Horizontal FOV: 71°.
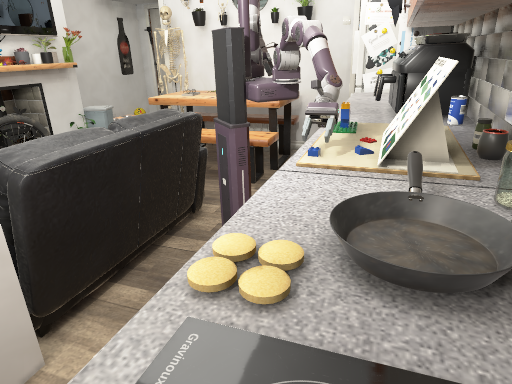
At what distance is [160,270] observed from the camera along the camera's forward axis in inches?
85.94

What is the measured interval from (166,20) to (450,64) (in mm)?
4392

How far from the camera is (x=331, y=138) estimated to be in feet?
4.232

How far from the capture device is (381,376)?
356mm

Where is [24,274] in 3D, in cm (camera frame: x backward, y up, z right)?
(-145.7, -33.4, -93.8)

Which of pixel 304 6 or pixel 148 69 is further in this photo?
pixel 148 69

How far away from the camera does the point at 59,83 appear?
4.244m

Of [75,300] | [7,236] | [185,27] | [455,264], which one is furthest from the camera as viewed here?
[185,27]

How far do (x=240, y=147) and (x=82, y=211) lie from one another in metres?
0.772

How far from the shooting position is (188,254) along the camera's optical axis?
2.348m

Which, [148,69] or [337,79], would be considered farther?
[148,69]

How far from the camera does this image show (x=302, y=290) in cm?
49.7

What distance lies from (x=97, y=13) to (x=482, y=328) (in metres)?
6.101

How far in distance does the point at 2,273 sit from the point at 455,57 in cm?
201.5

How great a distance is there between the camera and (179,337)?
412 mm

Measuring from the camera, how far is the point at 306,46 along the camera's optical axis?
126.4 cm

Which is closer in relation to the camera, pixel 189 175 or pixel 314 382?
pixel 314 382

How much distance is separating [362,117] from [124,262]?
154.5 centimetres

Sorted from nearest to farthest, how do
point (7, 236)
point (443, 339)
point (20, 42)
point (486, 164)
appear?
point (443, 339)
point (486, 164)
point (7, 236)
point (20, 42)

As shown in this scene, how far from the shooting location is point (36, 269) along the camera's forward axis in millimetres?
1463

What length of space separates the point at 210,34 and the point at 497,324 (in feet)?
15.813

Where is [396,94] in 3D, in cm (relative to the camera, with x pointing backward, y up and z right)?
(-169.2, 45.8, 66.1)

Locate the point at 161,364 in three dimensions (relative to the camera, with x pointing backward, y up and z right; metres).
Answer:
(-0.377, -0.181, -0.099)
